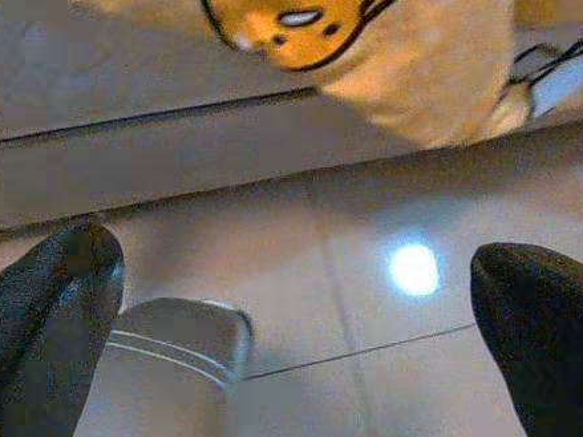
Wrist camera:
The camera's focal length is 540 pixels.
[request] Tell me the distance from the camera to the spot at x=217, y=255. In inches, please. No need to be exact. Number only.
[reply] 29
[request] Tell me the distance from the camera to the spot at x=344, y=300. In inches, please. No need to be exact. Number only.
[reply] 29
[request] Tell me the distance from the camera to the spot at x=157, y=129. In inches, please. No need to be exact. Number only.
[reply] 21
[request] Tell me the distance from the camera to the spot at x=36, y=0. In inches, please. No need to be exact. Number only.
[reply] 13
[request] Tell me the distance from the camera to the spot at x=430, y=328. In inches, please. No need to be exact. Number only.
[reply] 29
